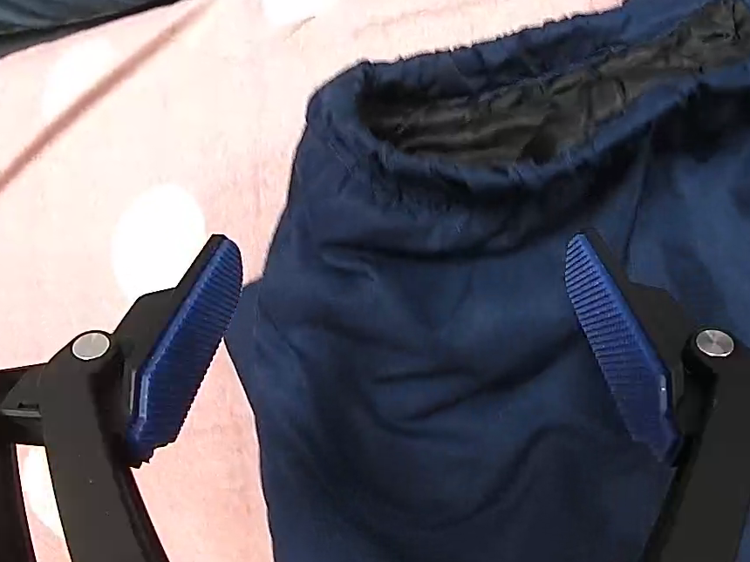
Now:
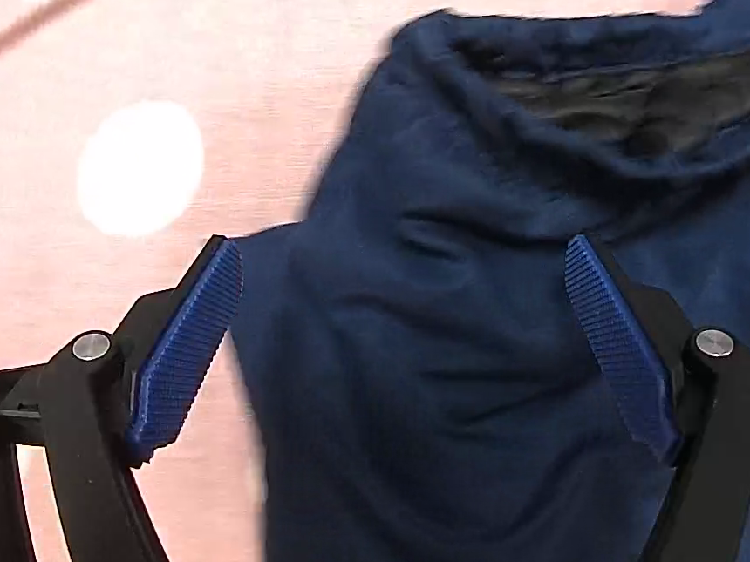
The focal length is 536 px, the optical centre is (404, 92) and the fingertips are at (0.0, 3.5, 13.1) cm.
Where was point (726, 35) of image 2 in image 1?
[651, 19]
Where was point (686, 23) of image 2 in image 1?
[608, 18]
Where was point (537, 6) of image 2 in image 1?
[475, 33]
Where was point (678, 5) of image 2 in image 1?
out of view
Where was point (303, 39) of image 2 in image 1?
[277, 109]
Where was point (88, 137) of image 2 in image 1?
[113, 225]
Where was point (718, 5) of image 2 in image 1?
out of view
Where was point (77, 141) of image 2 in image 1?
[104, 231]
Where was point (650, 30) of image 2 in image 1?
[569, 34]
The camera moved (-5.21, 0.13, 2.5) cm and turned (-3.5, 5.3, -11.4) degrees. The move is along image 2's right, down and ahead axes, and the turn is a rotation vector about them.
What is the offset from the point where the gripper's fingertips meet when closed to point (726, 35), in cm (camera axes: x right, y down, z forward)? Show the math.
Same point in image 1: (651, 19)
Lens distortion: too large to triangulate
Depth by eye ≈ 22.2 cm
Right of the camera ≈ 15.3 cm
Down from the camera ≈ -2.7 cm
Offset = (right, down, depth) − fingertips = (15.3, -2.7, 22.2) − (0.0, 3.5, 13.1) = (15.3, -6.2, 9.1) cm
Between the fingers? no
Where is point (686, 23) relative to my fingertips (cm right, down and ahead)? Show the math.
Same point in image 1: (608, 18)
Lens distortion: too large to triangulate
Depth by eye ≈ 22.6 cm
Right of the camera ≈ 13.3 cm
Down from the camera ≈ -3.2 cm
Offset = (right, down, depth) − fingertips = (13.3, -3.2, 22.6) − (0.0, 3.5, 13.1) = (13.3, -6.7, 9.5) cm
Between the fingers? no
